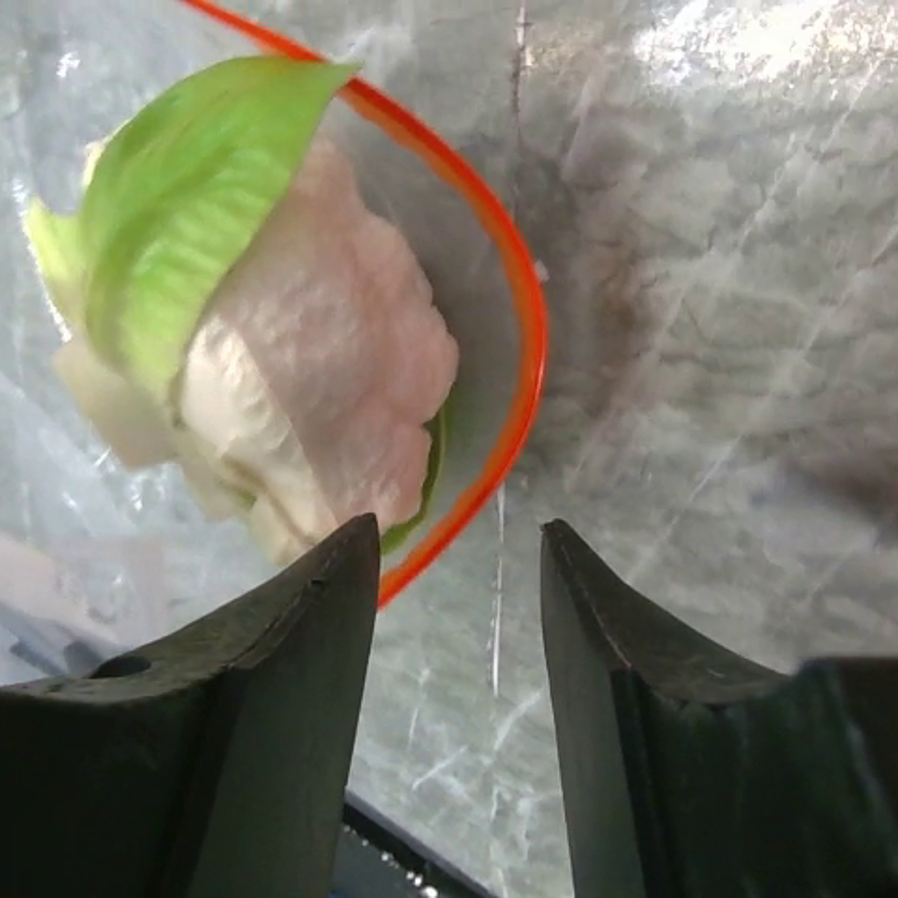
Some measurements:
claw tip to the white-green leafy vegetable distance:
53 millimeters.
